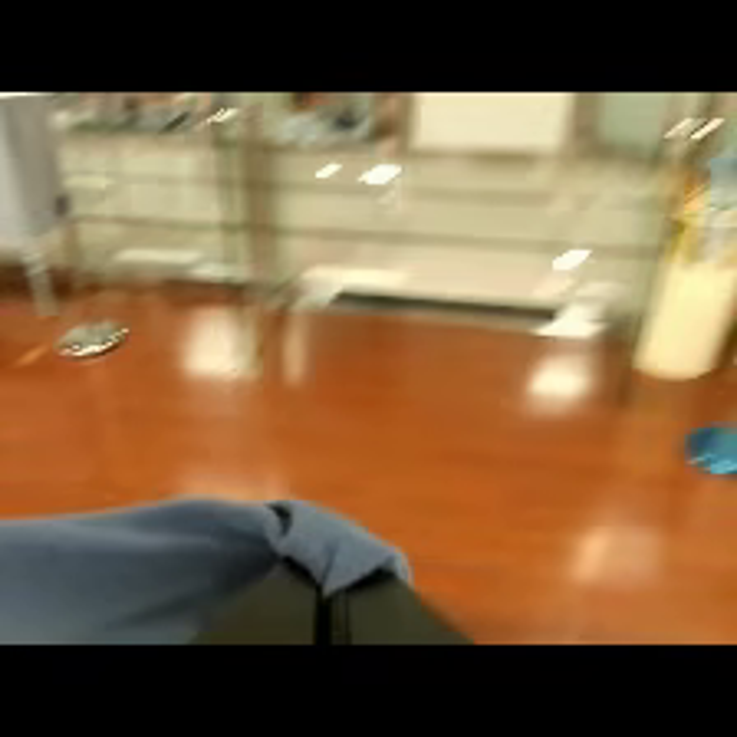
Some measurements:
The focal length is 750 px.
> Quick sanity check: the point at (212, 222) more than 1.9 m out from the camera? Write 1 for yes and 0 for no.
0
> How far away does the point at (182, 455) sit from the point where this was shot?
1.0 m.
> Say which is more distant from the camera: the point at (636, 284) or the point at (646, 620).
The point at (636, 284).
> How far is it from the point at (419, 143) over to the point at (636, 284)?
0.5 m.
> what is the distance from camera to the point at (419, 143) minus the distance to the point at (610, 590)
0.4 m.
